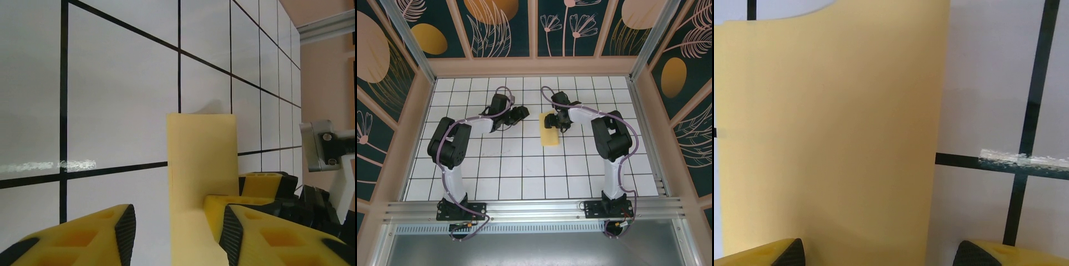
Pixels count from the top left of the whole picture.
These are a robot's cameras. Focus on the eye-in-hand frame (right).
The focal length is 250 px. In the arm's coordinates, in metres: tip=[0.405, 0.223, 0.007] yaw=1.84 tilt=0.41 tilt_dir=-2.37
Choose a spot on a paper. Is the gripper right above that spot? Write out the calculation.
Paper: pixel (827, 129)
Where the gripper would land: (884, 250)
Error right in the image ≈ -0.019 m
Error up in the image ≈ 0.045 m
Image right, in the arm's axes = (cos(yaw), sin(yaw)) = (cos(1.84), sin(1.84)) = (-0.266, 0.964)
Image up, in the arm's axes = (-sin(yaw), cos(yaw)) = (-0.964, -0.266)
Move = error right × image right + error up × image up = -0.019 × (-0.266, 0.964) + 0.045 × (-0.964, -0.266) = (-0.038, -0.030) m
Target = tip + move = (0.405, 0.223) + (-0.038, -0.030) = (0.367, 0.193) m
Distance to move = √((-0.038)² + (-0.030)²) = 0.048 m
Lined up (within 0.02 m)? 0.048 ≥ 0.02, so no
